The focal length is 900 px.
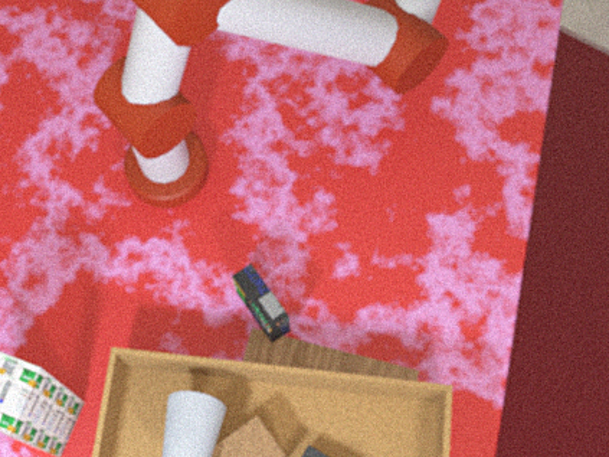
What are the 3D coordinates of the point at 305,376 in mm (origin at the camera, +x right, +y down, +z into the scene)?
(1, 174, 1067)

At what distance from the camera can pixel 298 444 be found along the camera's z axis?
1096 millimetres

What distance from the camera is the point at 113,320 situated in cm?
116.1

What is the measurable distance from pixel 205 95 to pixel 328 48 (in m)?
0.285

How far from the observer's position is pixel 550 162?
209.8 cm

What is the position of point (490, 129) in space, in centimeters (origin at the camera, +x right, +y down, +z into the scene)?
(24.5, -13.2, 125.2)

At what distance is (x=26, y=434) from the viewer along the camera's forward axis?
0.959 m

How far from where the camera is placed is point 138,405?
111.6 centimetres

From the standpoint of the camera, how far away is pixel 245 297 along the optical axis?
1.108 metres

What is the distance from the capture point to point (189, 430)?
1006mm

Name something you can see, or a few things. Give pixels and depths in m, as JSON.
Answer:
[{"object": "box", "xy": [261, 303], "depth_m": 1.091}, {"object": "cup", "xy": [190, 437], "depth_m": 1.003}]

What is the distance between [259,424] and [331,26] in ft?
1.525

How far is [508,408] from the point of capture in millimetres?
1896
